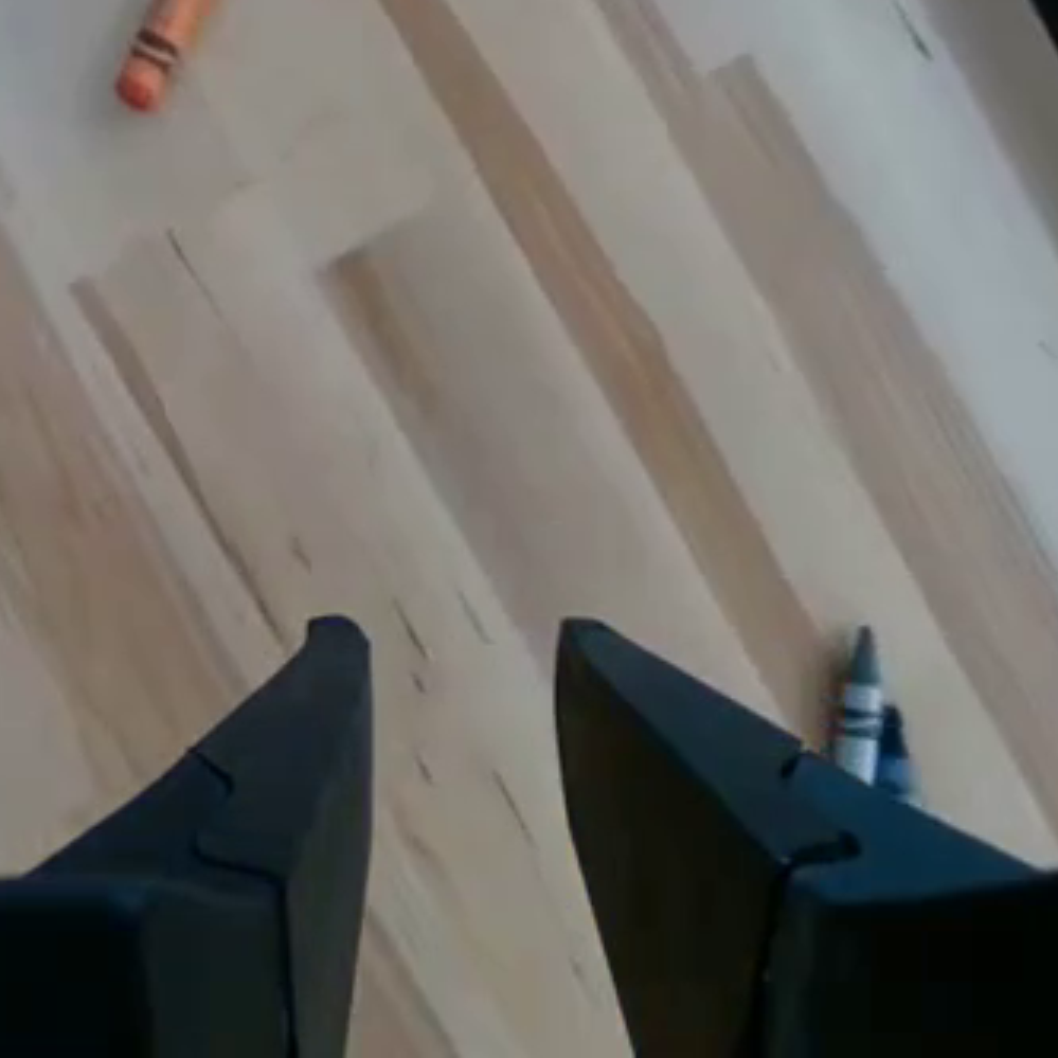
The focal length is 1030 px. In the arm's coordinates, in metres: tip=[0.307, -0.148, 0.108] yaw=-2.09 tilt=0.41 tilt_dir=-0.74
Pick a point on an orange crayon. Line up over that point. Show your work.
Orange crayon: at (147, 68)
Going straight down, the gripper lands at: (381, 594)
Offset right in the image ≈ -0.050 m
Offset up in the image ≈ 0.111 m
Image right, in the arm's axes = (cos(yaw), sin(yaw)) = (cos(-2.09), sin(-2.09)) = (-0.496, -0.868)
Image up, in the arm's axes = (-sin(yaw), cos(yaw)) = (0.868, -0.496)
Move = offset right · image right + offset up · image up = -0.050 · (-0.496, -0.868) + 0.111 · (0.868, -0.496) = (0.121, -0.012) m
New position = tip + move = (0.307, -0.148) + (0.121, -0.012) = (0.428, -0.160) m
Length of the move = √(0.121² + (-0.012)²) = 0.122 m
Lined up already (within 0.02 m)? 0.122 ≥ 0.02, so no
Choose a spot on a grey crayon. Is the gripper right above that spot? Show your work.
Grey crayon: at (859, 719)
Going straight down, the gripper lands at: (381, 594)
Offset right in the image ≈ 0.109 m
Offset up in the image ≈ -0.029 m
Image right, in the arm's axes = (cos(yaw), sin(yaw)) = (cos(-2.09), sin(-2.09)) = (-0.496, -0.868)
Image up, in the arm's axes = (-sin(yaw), cos(yaw)) = (0.868, -0.496)
Move = offset right · image right + offset up · image up = 0.109 · (-0.496, -0.868) + (-0.029) · (0.868, -0.496) = (-0.079, -0.080) m
New position = tip + move = (0.307, -0.148) + (-0.079, -0.080) = (0.228, -0.228) m
Length of the move = √((-0.079)² + (-0.080)²) = 0.112 m
Lined up (within 0.02 m)? 0.112 ≥ 0.02, so no
